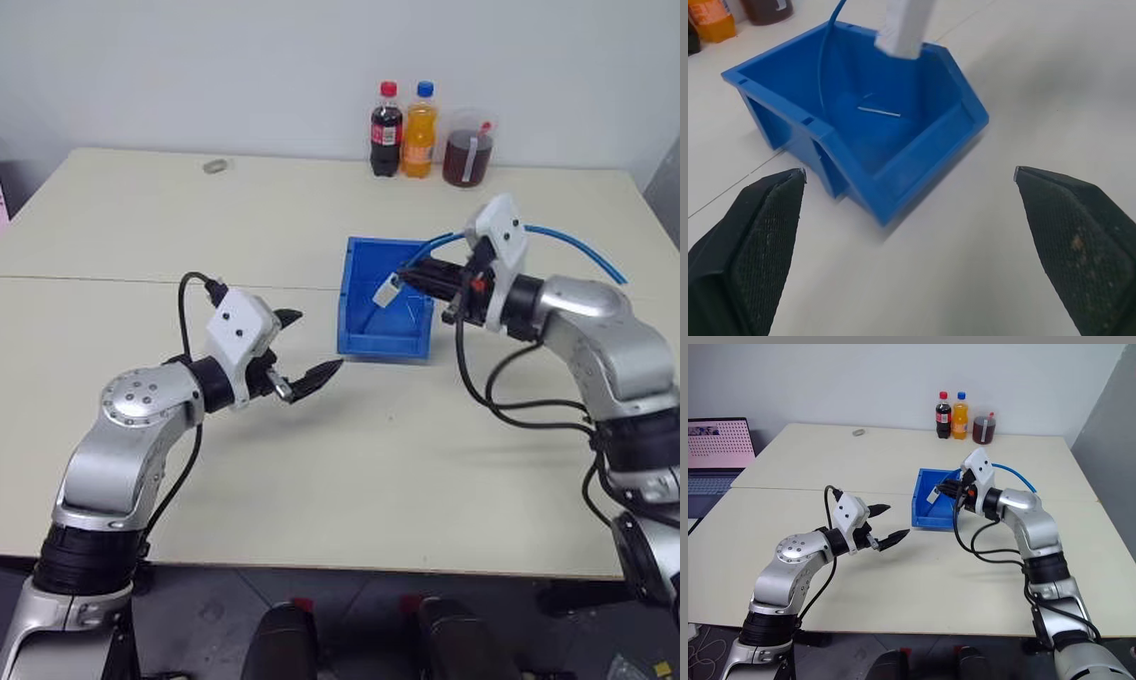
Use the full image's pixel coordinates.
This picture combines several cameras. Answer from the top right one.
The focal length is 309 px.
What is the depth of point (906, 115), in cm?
28.7
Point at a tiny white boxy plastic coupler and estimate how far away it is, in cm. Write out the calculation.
Pixel: (905, 16)
Edges: (885, 13), (928, 23)
Size in pixels = sqrt((928 - 885)^2 + (23 - 13)^2) = 44 px
Actual size ≈ 2.5 cm
Distance from the camera = focal length * actual size / size in pixels = 309 * 2.5 / 44 = 17.6 cm
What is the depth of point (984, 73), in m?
0.316
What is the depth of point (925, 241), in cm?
18.8
